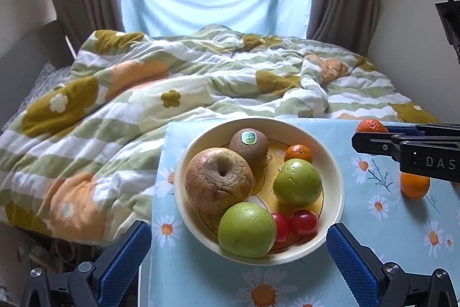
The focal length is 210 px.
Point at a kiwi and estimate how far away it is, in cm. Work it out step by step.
Position in the image: (249, 146)
Opposite edges: (236, 132), (266, 160)
Span in pixels = sqrt((266 - 236)^2 + (160 - 132)^2) = 41 px
Real span: about 5.1 cm
Depth = focal length * real span / span in pixels = 210 * 5.1 / 41 = 26.1 cm
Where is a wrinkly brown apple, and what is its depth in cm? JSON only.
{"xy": [219, 185], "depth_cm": 18.9}
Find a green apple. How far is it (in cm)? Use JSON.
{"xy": [246, 229], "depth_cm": 16.3}
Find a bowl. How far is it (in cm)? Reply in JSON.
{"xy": [334, 173], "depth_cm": 24.1}
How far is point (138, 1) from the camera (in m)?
0.954
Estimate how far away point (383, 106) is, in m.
0.651
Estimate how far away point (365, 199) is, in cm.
25.4
